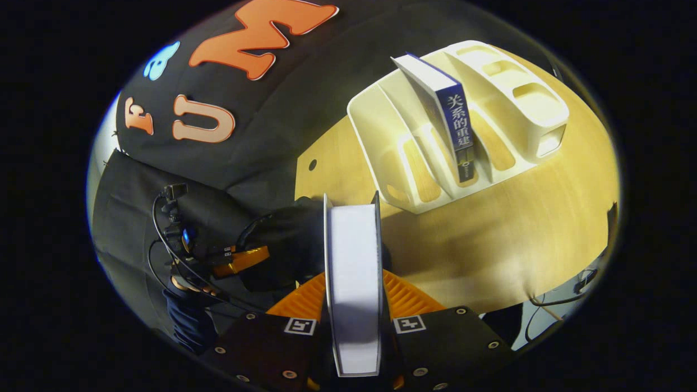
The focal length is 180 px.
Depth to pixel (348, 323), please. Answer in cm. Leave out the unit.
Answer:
9.7
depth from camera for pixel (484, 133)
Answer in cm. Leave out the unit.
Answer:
26.8
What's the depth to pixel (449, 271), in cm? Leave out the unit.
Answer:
26.9
